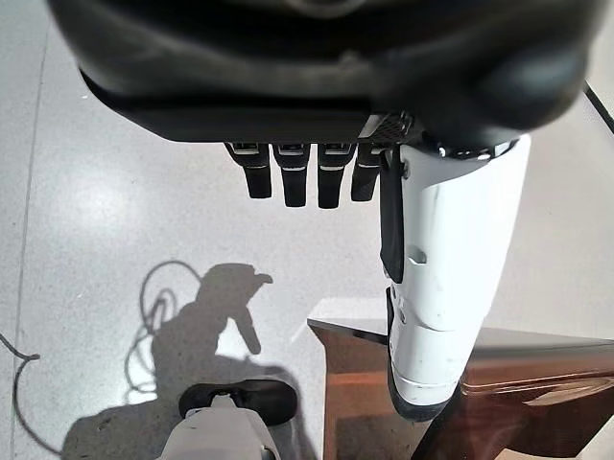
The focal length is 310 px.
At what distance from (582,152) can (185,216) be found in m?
1.451

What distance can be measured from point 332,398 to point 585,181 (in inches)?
48.16

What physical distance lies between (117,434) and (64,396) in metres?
0.091

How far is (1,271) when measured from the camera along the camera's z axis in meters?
0.458

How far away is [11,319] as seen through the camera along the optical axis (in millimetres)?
441

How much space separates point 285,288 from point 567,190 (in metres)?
1.074

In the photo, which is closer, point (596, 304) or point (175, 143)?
point (175, 143)

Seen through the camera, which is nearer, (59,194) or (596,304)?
(59,194)

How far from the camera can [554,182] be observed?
3.476 feet

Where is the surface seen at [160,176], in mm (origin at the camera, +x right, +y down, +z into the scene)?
(-295, -95, 593)

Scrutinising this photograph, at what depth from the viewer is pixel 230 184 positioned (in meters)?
0.640

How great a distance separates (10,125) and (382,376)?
807 mm

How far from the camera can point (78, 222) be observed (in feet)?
1.695

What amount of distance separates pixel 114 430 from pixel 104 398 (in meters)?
0.047

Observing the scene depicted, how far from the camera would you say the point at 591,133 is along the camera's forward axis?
50.76 inches

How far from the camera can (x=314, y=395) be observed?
21.17 inches

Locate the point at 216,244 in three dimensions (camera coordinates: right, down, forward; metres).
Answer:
(-0.185, 0.035, 0.580)

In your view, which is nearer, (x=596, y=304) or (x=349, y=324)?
(x=349, y=324)

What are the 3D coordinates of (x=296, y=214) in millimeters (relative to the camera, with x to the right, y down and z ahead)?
(-39, -26, 668)

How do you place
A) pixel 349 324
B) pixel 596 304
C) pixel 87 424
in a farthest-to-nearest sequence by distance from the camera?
pixel 596 304 → pixel 349 324 → pixel 87 424

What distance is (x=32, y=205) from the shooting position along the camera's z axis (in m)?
0.504

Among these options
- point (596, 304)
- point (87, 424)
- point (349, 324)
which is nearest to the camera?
point (87, 424)

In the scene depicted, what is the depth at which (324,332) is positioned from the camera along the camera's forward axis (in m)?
0.582
